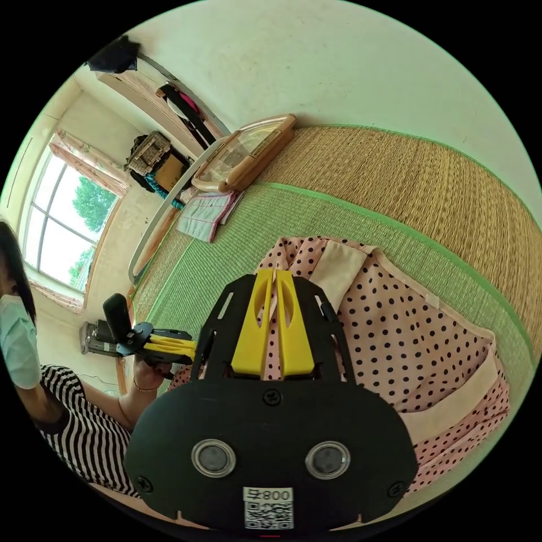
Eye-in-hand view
Operator: the camera and the surface at x=287, y=258 more than 6 in apart? Write 1 for yes and 0 for no.
Robot: 1
